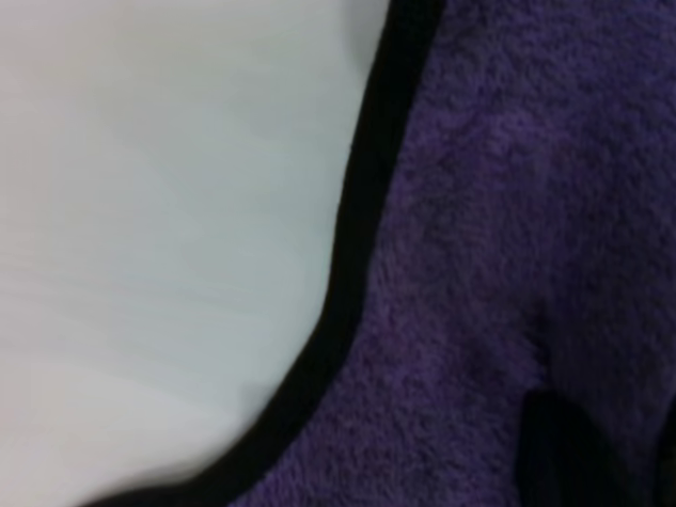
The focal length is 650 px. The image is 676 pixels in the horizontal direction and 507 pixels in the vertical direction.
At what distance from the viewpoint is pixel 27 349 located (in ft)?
0.455

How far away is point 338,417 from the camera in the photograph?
137 millimetres

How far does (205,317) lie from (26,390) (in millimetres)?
44

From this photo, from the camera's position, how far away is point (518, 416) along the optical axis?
0.408 feet

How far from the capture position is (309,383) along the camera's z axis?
0.136 m

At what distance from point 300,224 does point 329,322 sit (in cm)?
2.1

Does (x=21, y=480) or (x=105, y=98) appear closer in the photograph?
(x=105, y=98)

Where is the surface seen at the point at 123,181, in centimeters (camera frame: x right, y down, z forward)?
(-4.2, -1.4, 12.8)

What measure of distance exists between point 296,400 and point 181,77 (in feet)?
0.226

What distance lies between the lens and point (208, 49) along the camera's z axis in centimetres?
12.1

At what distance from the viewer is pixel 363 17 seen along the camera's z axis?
118 mm

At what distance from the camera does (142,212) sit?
0.130m

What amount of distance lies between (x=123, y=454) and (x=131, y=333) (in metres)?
0.029

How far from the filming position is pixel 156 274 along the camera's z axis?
0.133m

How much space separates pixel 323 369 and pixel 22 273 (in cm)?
6.5

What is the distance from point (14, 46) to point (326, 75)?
5.9 cm

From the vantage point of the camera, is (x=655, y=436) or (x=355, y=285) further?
(x=355, y=285)

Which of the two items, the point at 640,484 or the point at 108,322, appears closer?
the point at 640,484

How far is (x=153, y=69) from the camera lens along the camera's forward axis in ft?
0.402

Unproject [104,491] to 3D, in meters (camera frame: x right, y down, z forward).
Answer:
(-0.052, 0.054, 0.146)

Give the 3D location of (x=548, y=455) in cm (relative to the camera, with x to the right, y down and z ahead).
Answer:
(3.2, 3.1, 10.1)
